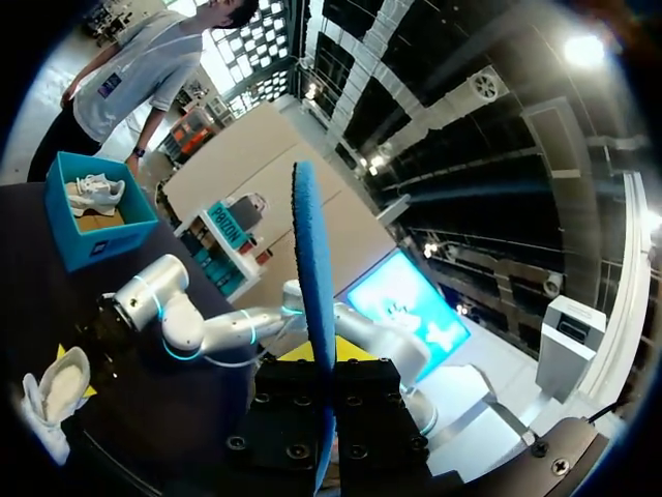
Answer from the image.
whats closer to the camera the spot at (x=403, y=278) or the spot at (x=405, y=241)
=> The spot at (x=403, y=278) and the spot at (x=405, y=241) differ in depth, and the closer of them is the spot at (x=403, y=278).
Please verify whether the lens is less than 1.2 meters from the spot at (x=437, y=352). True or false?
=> false
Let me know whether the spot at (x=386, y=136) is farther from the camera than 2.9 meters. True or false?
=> true
